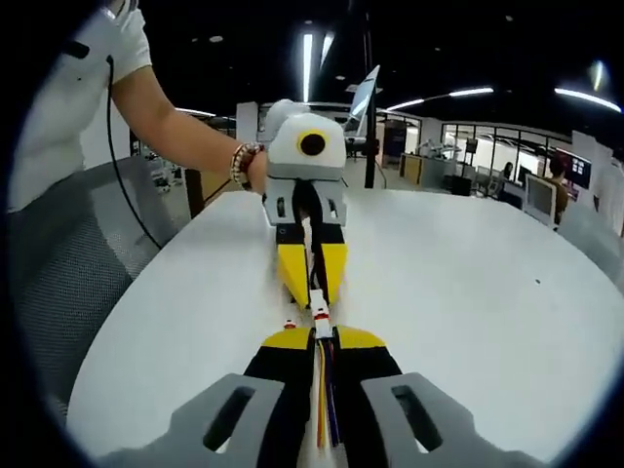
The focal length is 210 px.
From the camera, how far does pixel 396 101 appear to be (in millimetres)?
4820

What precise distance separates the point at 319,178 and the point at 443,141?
7.178m

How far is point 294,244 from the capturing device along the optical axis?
16.2cm

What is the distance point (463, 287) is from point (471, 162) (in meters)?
5.760

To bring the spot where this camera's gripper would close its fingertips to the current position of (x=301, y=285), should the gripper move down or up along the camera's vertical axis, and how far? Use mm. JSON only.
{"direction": "up", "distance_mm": 21}

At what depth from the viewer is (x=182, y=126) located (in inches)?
9.44

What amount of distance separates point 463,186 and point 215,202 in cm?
504.1

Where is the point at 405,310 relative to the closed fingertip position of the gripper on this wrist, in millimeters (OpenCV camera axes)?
(70, 14, 48)

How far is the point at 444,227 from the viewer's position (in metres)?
0.362

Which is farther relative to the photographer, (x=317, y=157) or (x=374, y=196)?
(x=374, y=196)

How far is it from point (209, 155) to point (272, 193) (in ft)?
0.517

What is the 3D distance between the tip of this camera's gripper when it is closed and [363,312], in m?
0.058

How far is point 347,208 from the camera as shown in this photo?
1.443 ft

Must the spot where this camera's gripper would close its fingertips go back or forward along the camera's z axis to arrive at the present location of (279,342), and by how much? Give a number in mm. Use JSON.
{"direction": "back", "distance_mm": 35}

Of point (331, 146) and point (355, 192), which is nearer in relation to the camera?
point (331, 146)

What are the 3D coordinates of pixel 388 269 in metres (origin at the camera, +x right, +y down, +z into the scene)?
(0.083, 0.038, 0.236)

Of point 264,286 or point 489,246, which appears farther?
point 489,246

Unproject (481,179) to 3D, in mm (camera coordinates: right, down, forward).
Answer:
(4026, -1444, 3831)

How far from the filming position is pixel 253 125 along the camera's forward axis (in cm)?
517.3

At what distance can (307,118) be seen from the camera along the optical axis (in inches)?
6.69

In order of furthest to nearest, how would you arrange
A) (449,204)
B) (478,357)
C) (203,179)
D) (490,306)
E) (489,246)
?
(203,179), (449,204), (489,246), (490,306), (478,357)

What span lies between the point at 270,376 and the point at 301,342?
0.112 ft

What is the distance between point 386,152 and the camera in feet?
17.583

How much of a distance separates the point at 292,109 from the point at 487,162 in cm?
607.0

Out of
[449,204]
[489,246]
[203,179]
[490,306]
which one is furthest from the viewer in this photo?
[203,179]

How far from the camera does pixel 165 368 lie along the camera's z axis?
102mm

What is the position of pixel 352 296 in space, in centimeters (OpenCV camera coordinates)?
(3.2, 5.8, 19.5)
